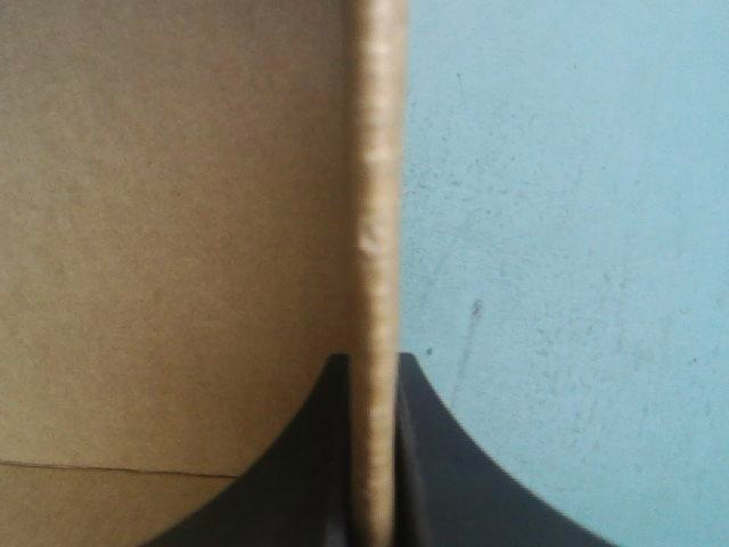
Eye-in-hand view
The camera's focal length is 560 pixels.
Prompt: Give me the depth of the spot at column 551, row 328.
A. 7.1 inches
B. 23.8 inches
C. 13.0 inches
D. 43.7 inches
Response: C

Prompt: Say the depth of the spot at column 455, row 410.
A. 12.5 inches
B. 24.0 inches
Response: A

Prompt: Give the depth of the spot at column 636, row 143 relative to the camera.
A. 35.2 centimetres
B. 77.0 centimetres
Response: A

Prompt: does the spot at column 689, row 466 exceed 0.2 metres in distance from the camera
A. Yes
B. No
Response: A

